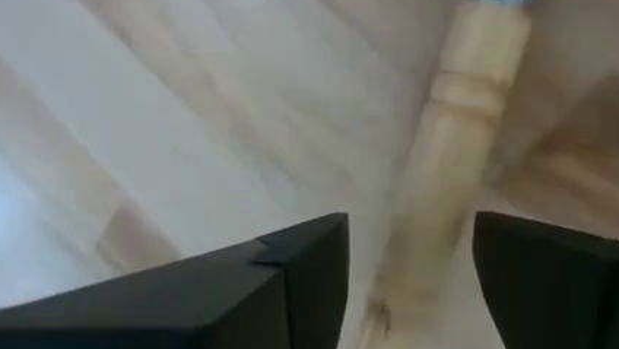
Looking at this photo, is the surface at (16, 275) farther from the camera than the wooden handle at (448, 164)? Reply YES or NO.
YES
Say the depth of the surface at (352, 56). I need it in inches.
roughly 5.0 in
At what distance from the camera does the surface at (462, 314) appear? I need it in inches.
roughly 5.1 in
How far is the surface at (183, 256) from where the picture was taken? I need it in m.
roughly 0.172 m
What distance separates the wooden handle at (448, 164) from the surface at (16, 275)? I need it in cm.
roughly 19.7 cm
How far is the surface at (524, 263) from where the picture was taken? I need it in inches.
roughly 3.1 in
